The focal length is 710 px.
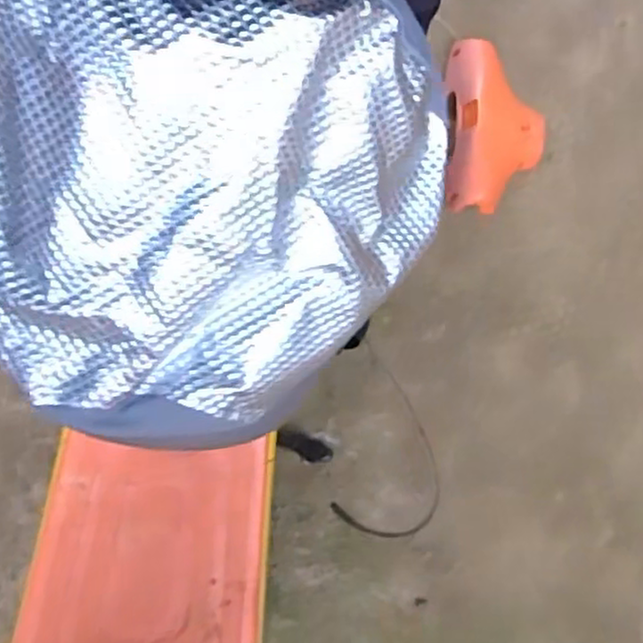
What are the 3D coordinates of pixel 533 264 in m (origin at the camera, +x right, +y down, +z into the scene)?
(0.364, -0.102, 1.214)

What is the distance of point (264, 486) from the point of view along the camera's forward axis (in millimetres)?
936

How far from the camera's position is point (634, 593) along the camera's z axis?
1.120 meters

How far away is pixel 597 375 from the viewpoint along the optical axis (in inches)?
46.42

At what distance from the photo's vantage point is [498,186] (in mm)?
1186

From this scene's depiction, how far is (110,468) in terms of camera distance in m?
0.892

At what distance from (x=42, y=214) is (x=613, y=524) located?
102.1 centimetres

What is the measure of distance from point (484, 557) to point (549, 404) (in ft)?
0.835

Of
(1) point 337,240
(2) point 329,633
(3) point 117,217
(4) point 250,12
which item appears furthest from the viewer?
(2) point 329,633

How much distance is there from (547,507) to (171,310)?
916 mm

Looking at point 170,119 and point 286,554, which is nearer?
point 170,119

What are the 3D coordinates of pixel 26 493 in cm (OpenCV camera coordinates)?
(-47.4, 26.6, 121.4)

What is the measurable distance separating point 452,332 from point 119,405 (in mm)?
841

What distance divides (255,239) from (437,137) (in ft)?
0.517

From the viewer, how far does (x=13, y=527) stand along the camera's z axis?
1.199 meters

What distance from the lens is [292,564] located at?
115.9cm

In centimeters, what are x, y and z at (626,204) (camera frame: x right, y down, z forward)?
(53.3, -20.8, 121.1)

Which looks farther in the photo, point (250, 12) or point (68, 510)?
point (68, 510)

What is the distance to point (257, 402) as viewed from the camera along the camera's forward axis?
1.489 ft

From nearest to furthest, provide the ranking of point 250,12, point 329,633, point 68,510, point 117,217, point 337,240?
point 250,12, point 117,217, point 337,240, point 68,510, point 329,633

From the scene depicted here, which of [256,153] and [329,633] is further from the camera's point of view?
[329,633]

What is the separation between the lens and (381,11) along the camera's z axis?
362mm

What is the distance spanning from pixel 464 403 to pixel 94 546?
1.944 ft
